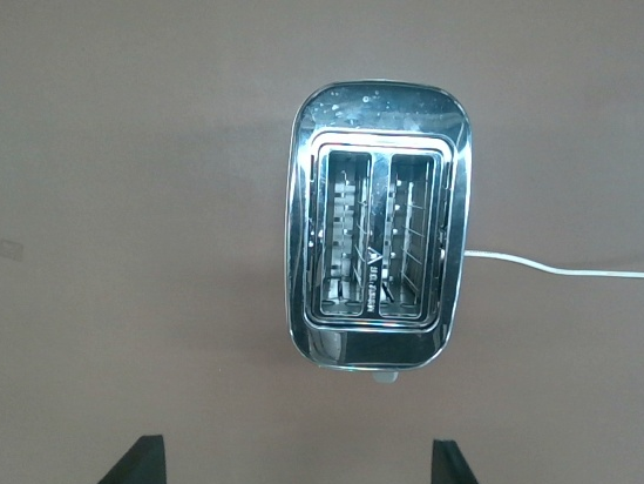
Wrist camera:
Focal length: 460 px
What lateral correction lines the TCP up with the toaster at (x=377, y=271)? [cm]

right 5.2 centimeters

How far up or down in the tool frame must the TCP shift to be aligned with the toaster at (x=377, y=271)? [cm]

up 4.3 centimeters

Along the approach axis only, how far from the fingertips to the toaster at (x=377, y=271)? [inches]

9.5 inches

